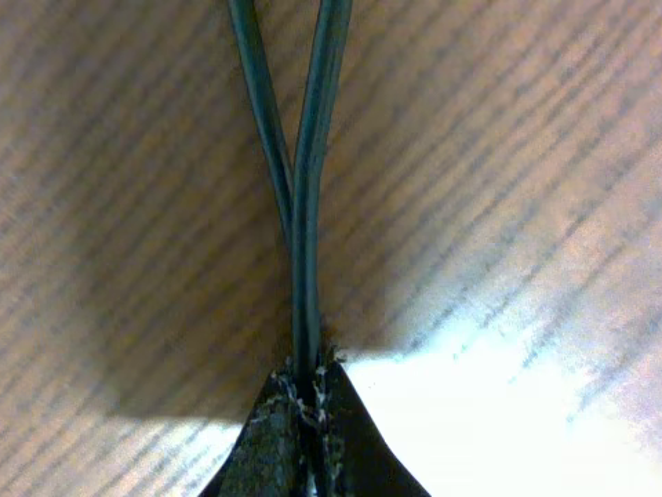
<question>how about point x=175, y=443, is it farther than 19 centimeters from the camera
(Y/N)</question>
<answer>N</answer>
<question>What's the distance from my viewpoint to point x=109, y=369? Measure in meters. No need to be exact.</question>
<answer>0.09 meters</answer>
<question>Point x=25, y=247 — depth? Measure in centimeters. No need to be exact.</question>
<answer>8 centimeters</answer>
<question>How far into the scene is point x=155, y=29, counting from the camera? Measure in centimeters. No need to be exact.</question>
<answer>8 centimeters</answer>
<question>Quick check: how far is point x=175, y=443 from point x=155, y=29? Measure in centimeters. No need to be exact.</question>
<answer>8 centimeters</answer>
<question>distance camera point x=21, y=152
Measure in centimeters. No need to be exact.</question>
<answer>8 centimeters</answer>
